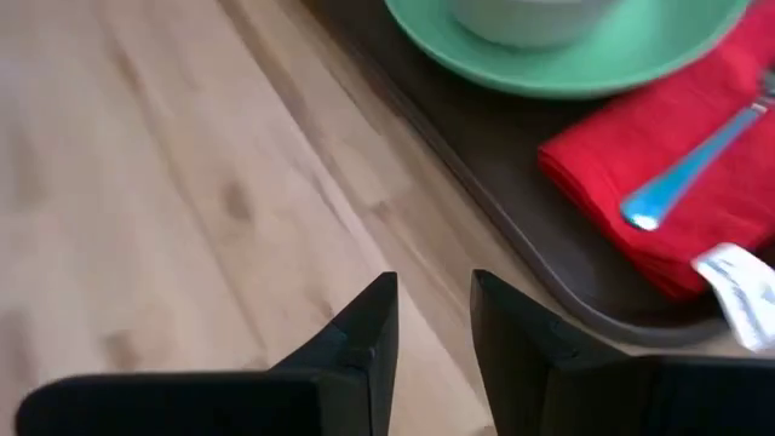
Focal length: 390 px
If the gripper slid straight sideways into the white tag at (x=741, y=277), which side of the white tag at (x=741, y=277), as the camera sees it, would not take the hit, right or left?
Right.

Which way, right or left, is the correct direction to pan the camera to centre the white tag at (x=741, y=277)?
Right.

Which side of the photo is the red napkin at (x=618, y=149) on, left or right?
Right.

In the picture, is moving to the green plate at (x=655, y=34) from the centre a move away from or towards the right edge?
Towards.

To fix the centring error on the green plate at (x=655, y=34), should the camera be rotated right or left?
Right.

